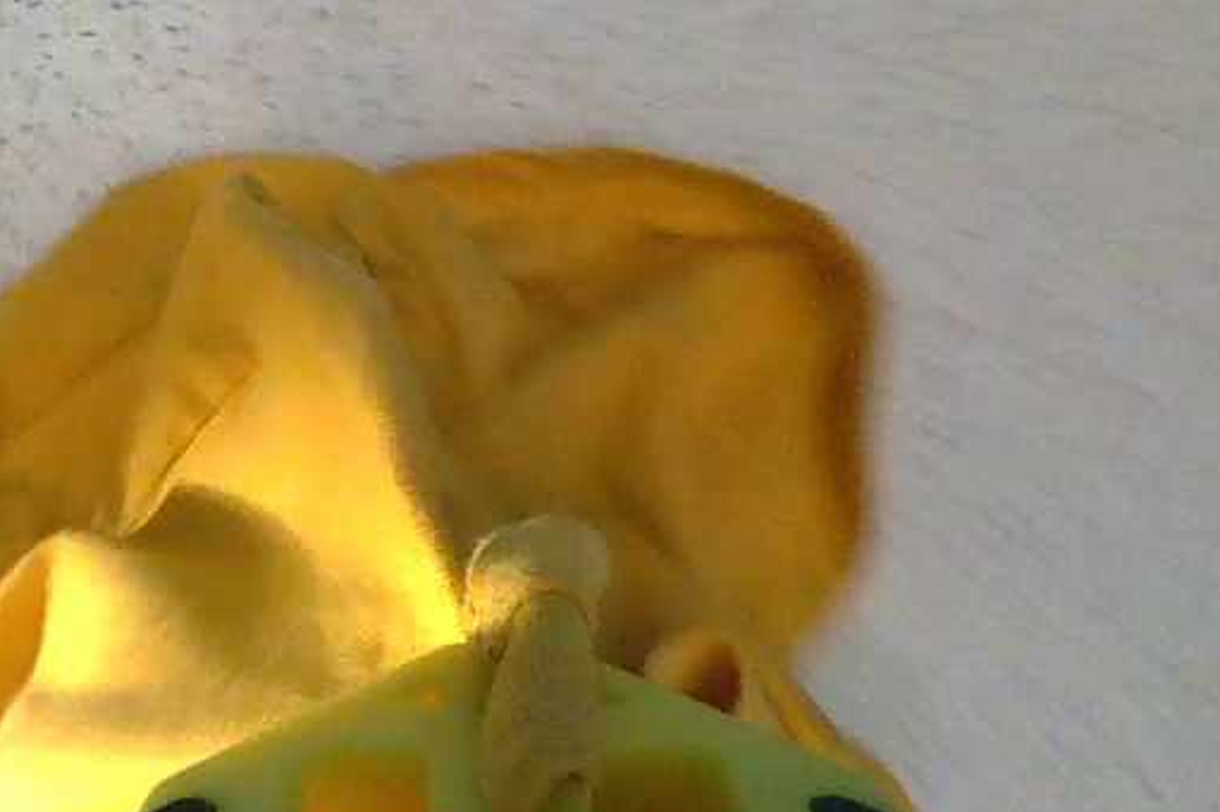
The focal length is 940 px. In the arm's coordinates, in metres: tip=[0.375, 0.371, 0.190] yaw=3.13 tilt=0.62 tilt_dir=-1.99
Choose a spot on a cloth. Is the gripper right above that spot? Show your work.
Cloth: at (192, 495)
Where the gripper would land: (379, 579)
Gap right in the picture ≈ -0.036 m
Gap up in the picture ≈ 0.015 m
Picture right, in the arm's axes = (cos(yaw), sin(yaw)) = (cos(3.13), sin(3.13)) = (-1.000, 0.012)
Picture up, in the arm's axes = (-sin(yaw), cos(yaw)) = (-0.012, -1.000)
Move = gap right · picture right + gap up · picture up = -0.036 · (-1.000, 0.012) + 0.015 · (-0.012, -1.000) = (0.036, -0.015) m
Goal = tip + move = (0.375, 0.371) + (0.036, -0.015) = (0.411, 0.356) m
Length of the move = √(0.036² + (-0.015)²) = 0.039 m
Lined up (within 0.02 m)? 0.039 ≥ 0.02, so no
